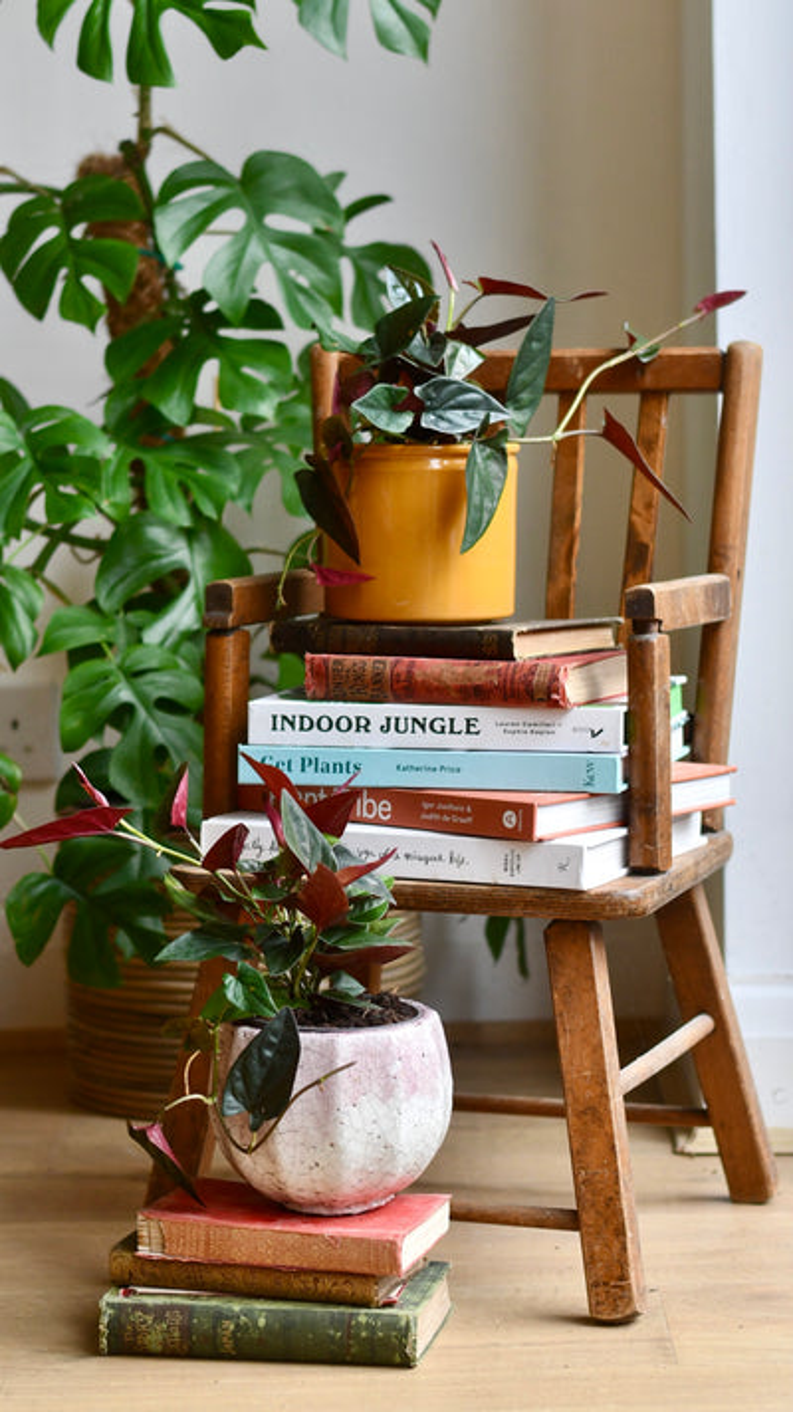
The width of the white speckled concrete pot near (349, 1115) is 15 cm.
The distance from the camera to the dark green book near (274, 1325) is 167 cm.
Edge to edge, the wooden chair near (649, 820) spans 36 cm.
Based on the photo, the length of the wooden chair near (649, 820) is estimated at 68 cm.
In real life, the dark green book near (274, 1325) is about 22 cm long.
